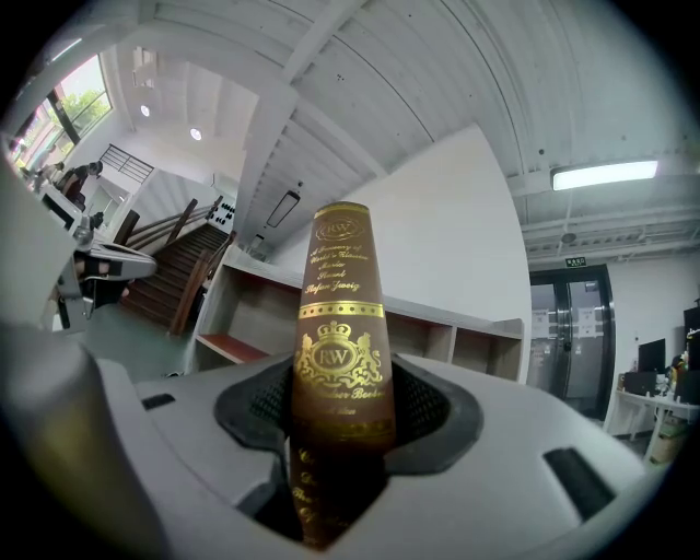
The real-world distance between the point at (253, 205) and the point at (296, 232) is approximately one hundred four centimetres.
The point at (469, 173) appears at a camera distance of seventy-seven centimetres.
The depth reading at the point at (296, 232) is three hundred thirty-three centimetres.
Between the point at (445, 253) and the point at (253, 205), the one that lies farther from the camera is the point at (253, 205).
